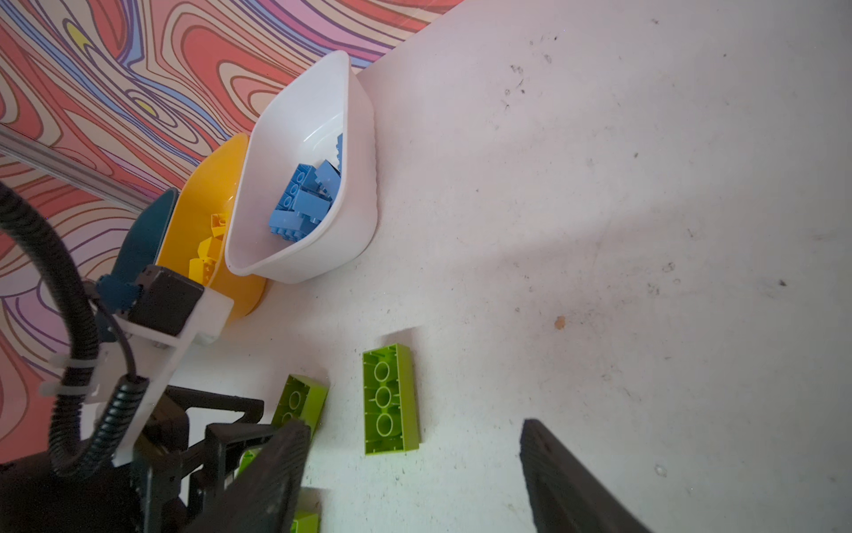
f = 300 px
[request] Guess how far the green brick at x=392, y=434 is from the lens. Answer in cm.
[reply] ~19.3 centimeters
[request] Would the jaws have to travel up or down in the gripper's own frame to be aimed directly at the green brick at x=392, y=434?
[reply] Down
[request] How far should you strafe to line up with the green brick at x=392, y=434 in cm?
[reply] Left: 0.9 centimeters
